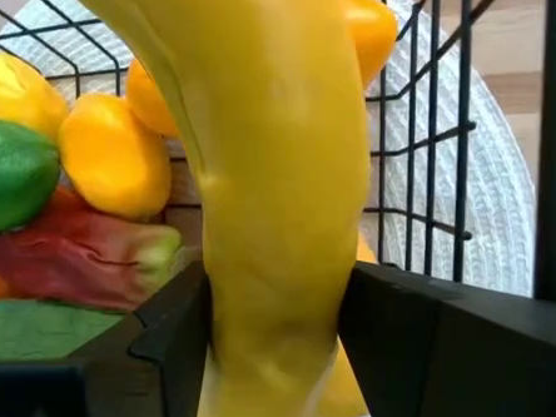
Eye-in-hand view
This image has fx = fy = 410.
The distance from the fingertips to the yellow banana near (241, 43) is 0.062 m.
